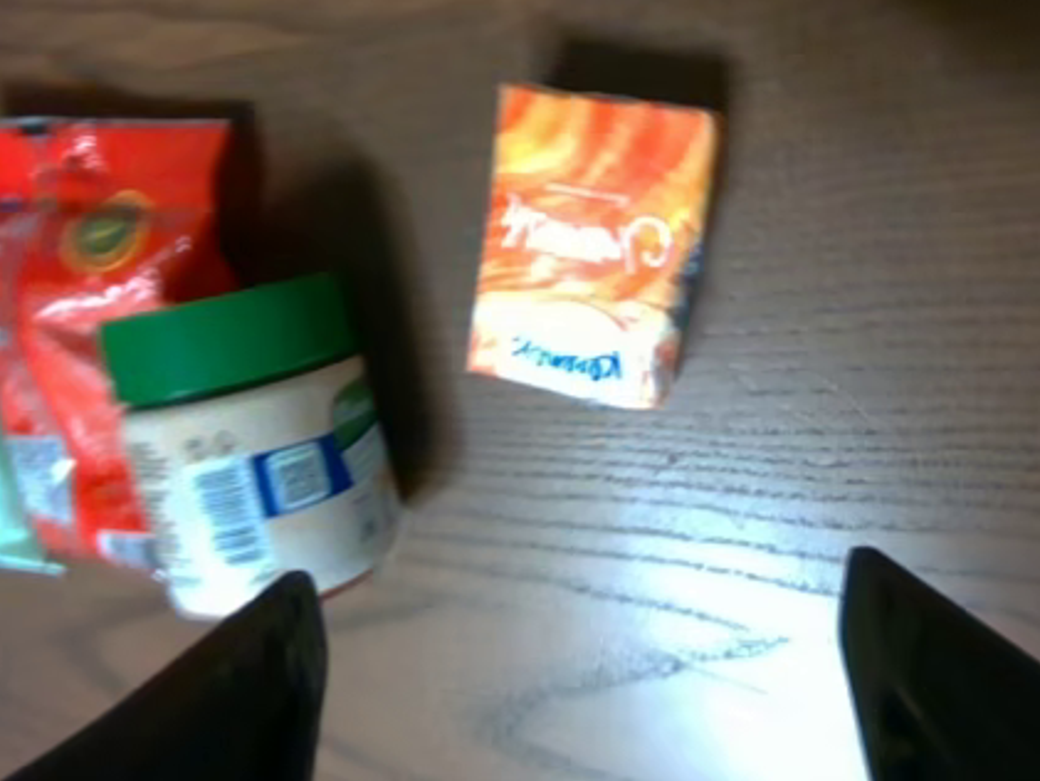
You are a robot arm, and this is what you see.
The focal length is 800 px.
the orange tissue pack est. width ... 0.05 m
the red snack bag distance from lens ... 0.24 m
